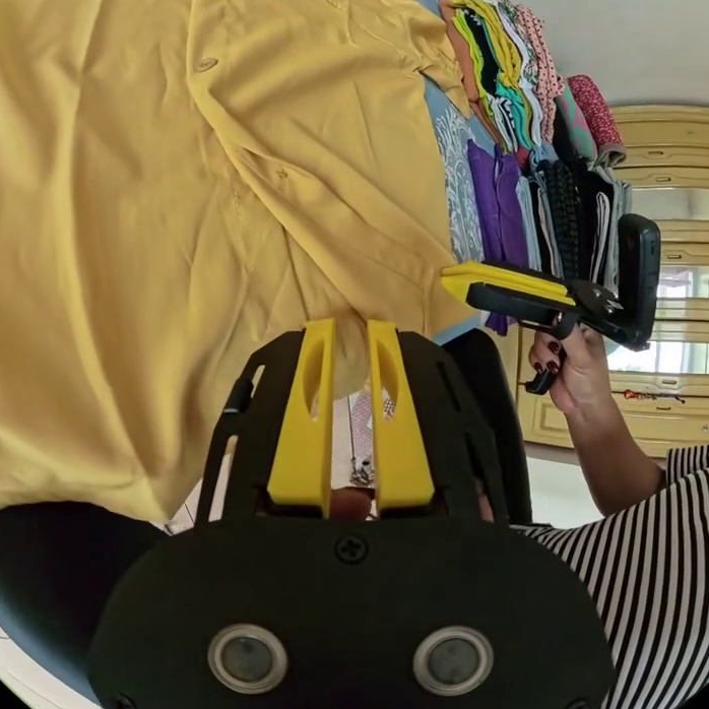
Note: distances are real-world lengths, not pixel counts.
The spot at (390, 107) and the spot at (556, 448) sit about 244.8 centimetres from each other.
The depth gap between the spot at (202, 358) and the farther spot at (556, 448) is 169.0 centimetres.
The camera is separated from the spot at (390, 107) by 33.6 centimetres.
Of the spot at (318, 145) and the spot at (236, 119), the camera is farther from the spot at (318, 145).
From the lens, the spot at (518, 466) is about 49.4 centimetres away.
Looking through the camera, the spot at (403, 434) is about 7.8 centimetres away.
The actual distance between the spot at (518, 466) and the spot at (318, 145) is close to 62.5 centimetres.
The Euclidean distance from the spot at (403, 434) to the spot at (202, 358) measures 16.0 centimetres.
